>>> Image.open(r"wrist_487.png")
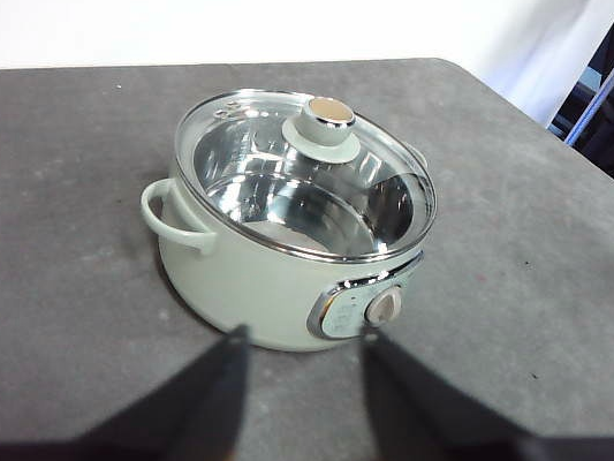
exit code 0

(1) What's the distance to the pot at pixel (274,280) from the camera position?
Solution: ~0.396 metres
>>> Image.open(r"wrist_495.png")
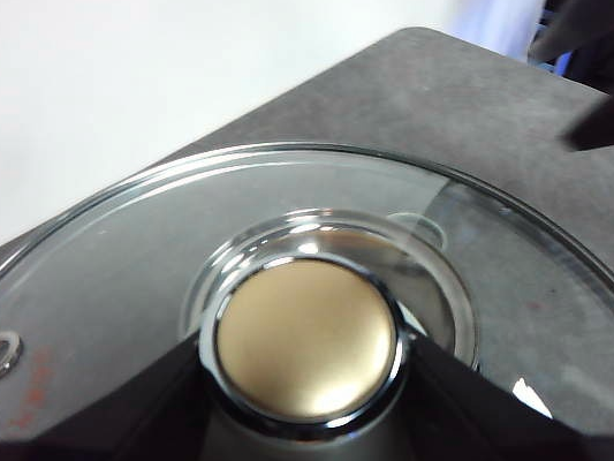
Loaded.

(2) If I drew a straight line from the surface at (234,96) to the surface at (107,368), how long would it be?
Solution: ~0.713 metres
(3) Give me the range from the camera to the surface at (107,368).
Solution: ~0.179 metres
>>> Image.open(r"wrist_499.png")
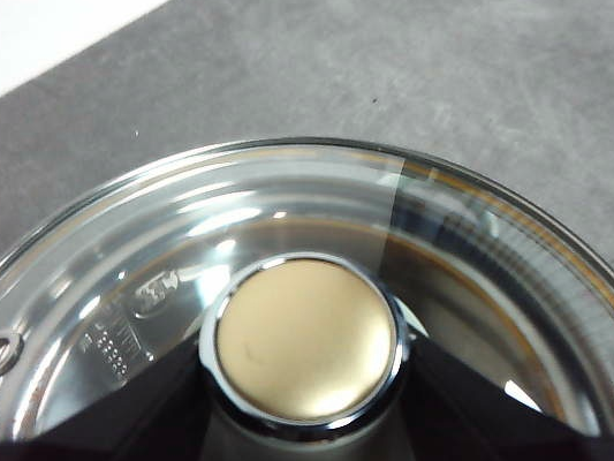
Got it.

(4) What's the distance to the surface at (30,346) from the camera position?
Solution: ~0.172 metres
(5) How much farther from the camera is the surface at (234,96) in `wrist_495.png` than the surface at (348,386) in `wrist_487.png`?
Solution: 0.370 metres
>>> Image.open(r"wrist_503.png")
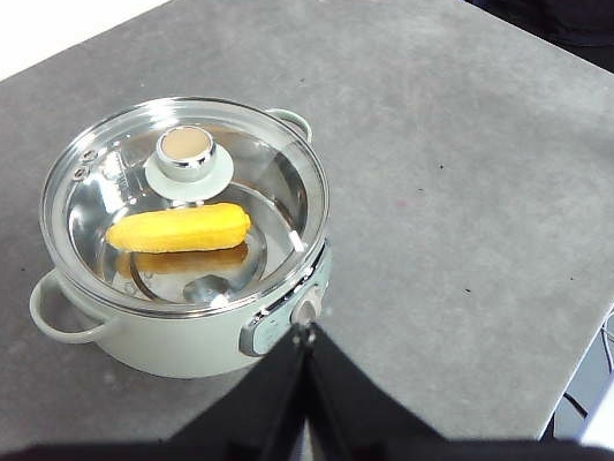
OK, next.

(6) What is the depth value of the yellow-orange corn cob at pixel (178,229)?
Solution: ~0.477 metres
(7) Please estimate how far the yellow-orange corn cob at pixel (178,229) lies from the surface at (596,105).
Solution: ~0.647 metres
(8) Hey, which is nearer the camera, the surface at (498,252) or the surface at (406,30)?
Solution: The surface at (498,252)
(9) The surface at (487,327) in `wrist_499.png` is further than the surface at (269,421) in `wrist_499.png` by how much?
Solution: ~0.090 metres
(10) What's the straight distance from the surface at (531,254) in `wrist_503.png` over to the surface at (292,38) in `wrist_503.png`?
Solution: ~0.490 metres
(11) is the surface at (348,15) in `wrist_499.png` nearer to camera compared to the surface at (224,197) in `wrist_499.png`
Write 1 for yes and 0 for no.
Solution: 0
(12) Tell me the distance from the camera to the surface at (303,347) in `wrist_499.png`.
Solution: ~0.100 metres
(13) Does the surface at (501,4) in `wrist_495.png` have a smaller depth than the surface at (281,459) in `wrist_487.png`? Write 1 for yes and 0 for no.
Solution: 0
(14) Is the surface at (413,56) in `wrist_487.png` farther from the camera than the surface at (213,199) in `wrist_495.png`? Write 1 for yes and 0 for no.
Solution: 1
